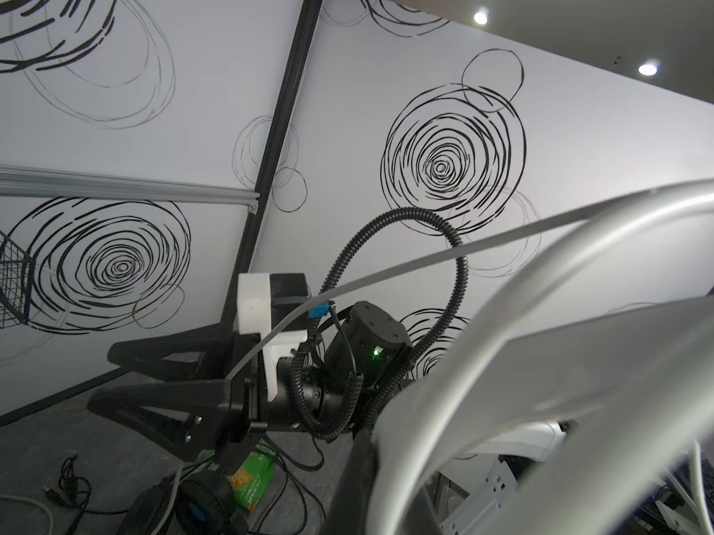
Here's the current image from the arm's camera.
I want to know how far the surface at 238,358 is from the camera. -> Maybe 9.3in.
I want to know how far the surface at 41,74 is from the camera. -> Maybe 17.8in.
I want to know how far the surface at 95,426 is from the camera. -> Maybe 24.2in.
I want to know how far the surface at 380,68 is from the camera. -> Maybe 27.8in.
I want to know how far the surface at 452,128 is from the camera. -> Maybe 25.7in.
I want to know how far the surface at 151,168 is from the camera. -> Maybe 24.6in.
